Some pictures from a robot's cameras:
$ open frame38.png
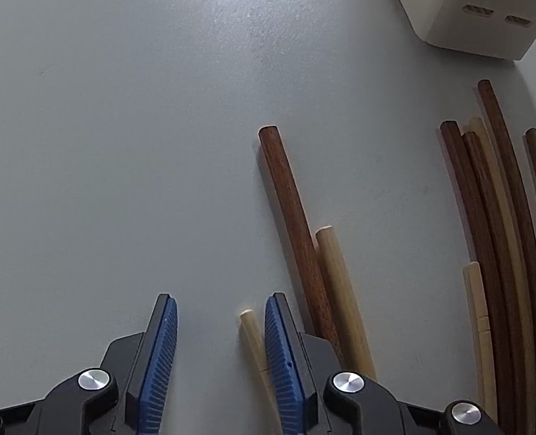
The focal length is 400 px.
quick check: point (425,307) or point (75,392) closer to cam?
point (75,392)
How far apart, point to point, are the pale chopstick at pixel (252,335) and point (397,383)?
approximately 54 mm
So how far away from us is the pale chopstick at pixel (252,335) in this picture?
approximately 124 mm
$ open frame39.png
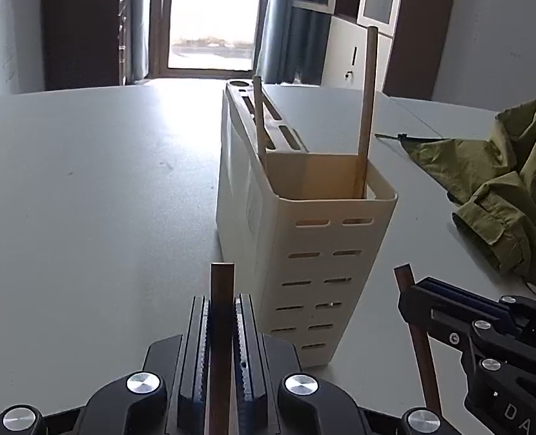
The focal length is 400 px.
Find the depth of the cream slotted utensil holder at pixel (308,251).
approximately 224 mm
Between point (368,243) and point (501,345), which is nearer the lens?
point (501,345)
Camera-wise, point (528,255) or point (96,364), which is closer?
point (96,364)
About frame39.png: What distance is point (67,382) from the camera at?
approximately 257 mm
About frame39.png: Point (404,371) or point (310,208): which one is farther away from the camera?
point (404,371)
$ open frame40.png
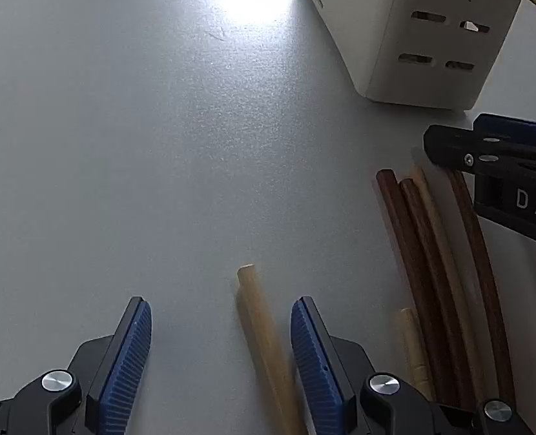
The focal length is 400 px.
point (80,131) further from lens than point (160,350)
yes
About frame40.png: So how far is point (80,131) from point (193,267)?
approximately 93 mm
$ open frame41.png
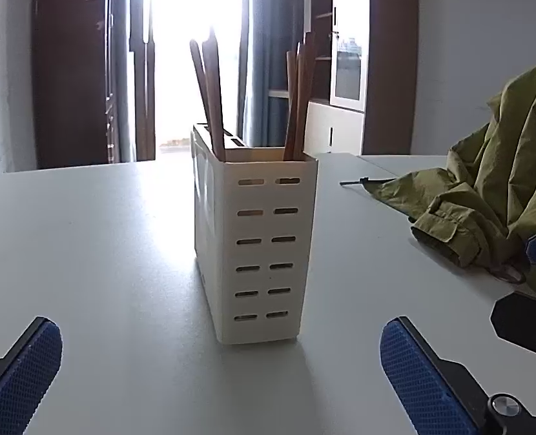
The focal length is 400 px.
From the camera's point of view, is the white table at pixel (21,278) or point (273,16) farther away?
point (273,16)
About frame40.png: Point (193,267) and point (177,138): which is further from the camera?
point (177,138)
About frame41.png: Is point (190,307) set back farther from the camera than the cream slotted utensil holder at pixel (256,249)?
yes
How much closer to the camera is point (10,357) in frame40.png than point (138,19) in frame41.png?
2705 mm
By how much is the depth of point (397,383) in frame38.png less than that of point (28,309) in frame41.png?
227 mm
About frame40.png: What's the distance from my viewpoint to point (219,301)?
approximately 135 mm
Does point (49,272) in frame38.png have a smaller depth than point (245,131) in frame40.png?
yes
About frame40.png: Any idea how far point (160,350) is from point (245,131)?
approximately 108 mm
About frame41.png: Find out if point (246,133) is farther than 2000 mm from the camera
yes
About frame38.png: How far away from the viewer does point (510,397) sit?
approximately 125 mm
